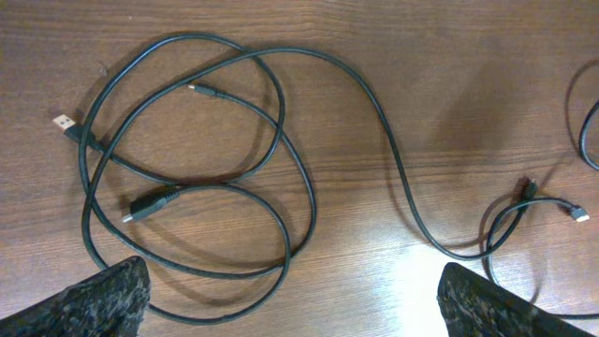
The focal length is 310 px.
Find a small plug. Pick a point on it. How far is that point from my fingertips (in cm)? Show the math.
Where the fingertips would meet: pixel (297, 276), depth ≈ 9.5 cm
Small plug: pixel (151, 202), depth ≈ 27.7 cm
Forward = object depth - fingertip depth = 27.7 - 9.5 = 18.2 cm
Right of the fingertips ≈ -13.6 cm
Down from the fingertips ≈ -0.3 cm
Distance = √(forward² + right² + down²) = √(18.2² + (-13.6)² + (-0.3)²) = 22.7 cm
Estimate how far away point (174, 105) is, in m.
0.29
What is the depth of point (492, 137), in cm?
36.8
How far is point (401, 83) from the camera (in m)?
0.34
